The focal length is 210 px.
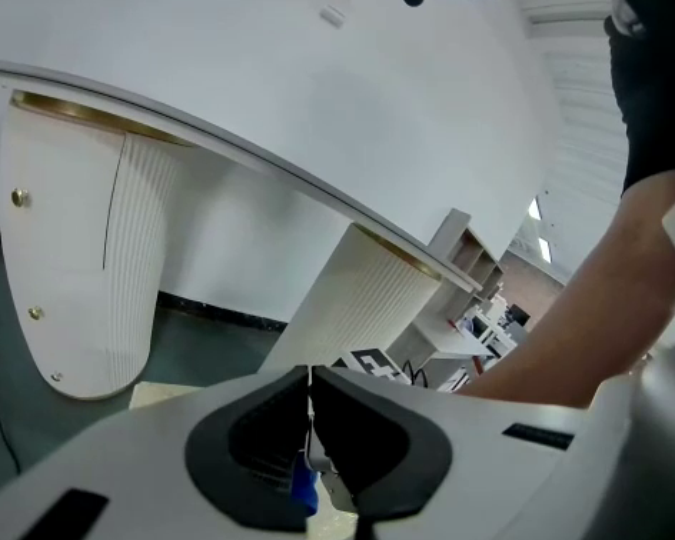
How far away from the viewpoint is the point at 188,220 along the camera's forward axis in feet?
2.118

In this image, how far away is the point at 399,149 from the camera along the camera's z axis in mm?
835

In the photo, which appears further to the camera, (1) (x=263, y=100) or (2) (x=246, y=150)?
(1) (x=263, y=100)

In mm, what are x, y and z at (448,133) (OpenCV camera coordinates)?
(545, -639, 887)

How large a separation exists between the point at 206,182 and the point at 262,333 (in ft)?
2.484

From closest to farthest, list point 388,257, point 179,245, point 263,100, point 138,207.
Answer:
point 138,207, point 388,257, point 263,100, point 179,245

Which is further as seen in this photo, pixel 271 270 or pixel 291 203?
pixel 271 270

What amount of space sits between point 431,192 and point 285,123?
752mm

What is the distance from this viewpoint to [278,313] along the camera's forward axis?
1.032m

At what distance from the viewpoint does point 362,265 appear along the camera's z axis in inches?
19.37

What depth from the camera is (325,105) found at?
2.100 ft

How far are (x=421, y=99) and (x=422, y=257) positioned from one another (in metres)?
0.790

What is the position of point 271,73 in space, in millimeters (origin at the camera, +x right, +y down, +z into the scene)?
(-193, -635, 521)

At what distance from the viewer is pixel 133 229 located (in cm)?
26.0

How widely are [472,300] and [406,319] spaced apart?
1305 mm

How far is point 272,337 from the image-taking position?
104.9cm

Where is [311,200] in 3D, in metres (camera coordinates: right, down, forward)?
(-0.099, -0.271, 0.810)

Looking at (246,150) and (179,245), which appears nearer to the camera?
(246,150)

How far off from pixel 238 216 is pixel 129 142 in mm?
551

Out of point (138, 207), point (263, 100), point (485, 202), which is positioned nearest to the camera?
point (138, 207)

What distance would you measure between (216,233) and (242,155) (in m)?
0.601

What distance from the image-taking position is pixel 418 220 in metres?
1.064

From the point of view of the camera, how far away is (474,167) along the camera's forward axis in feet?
3.458
